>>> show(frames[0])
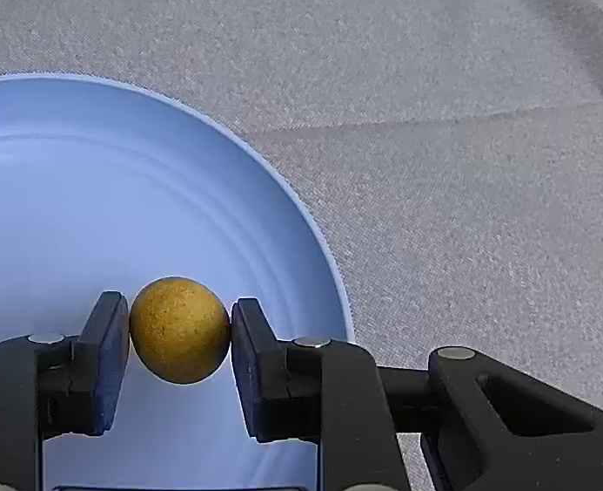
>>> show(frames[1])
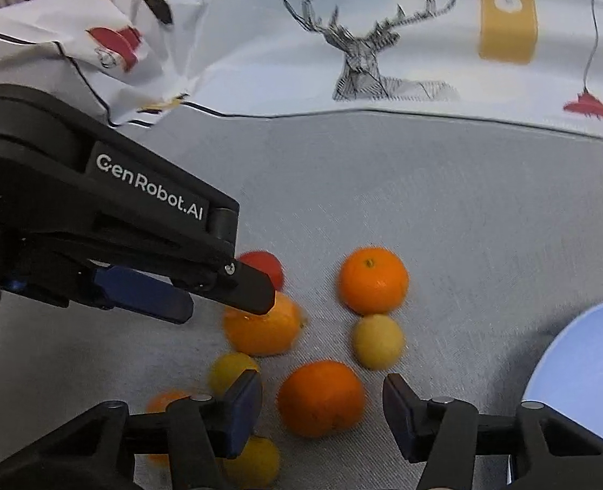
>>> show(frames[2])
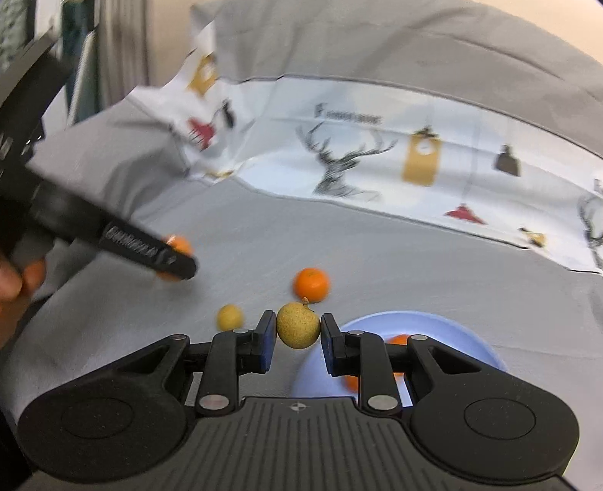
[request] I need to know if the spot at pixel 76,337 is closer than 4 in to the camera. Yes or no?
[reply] no
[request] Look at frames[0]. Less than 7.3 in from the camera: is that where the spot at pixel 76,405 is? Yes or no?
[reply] yes
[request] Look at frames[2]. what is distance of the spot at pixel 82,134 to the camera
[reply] Roughly 11.8 in.
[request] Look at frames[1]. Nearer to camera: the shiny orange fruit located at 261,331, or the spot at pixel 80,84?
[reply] The shiny orange fruit located at 261,331 is the nearer one.
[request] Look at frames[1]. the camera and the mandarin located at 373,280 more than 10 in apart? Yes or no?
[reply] no
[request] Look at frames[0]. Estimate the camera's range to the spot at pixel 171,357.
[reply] I'd estimate 5.3 in.
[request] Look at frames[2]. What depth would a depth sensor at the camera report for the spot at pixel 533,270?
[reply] I'd estimate 13.3 in.
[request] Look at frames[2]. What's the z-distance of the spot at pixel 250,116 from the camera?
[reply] Close to 22.2 in.
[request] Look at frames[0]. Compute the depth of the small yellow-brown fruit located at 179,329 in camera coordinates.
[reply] Roughly 5.3 in.
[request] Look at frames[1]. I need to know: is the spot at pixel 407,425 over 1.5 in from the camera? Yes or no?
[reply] yes
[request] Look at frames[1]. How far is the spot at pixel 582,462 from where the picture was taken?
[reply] It's roughly 2.1 in from the lens.
